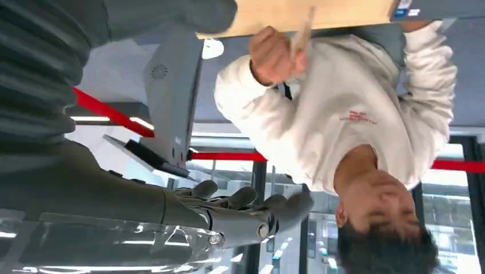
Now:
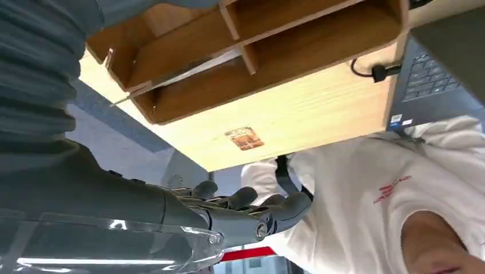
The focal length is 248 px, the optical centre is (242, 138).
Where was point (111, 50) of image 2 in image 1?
out of view
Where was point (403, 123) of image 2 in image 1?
[410, 13]
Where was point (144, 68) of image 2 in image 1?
out of view
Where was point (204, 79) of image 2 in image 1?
out of view
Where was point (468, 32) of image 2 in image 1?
out of view
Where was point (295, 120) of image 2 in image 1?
out of view
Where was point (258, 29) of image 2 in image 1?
out of view
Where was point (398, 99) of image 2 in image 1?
out of view
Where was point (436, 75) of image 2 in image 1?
out of view
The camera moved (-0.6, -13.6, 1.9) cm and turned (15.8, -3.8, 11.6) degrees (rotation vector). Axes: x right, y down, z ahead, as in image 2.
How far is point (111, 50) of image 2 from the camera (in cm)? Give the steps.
Match in image 1: out of view, so can't triangulate
Depth by eye ~ 19.8 cm
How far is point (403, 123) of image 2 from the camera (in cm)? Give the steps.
Match in image 1: (410, 13)
Lens distortion: small
With the camera's turn undone = (410, 13) rotated by (-15.8, 3.8, -11.6) degrees = (394, 57)
Disparity in y = 57 - 123 = -66 px
Pixels from centre = 57 - 138 = -81 px
Depth = (focal length * move down - pixels from centre * move ahead) / disparity = (248 * (-13.6) - (-81) * 1.9) / (-66) = (-3372.8 - (-153.9)) / (-66) = -3218.9 / (-66) = 48.8 cm
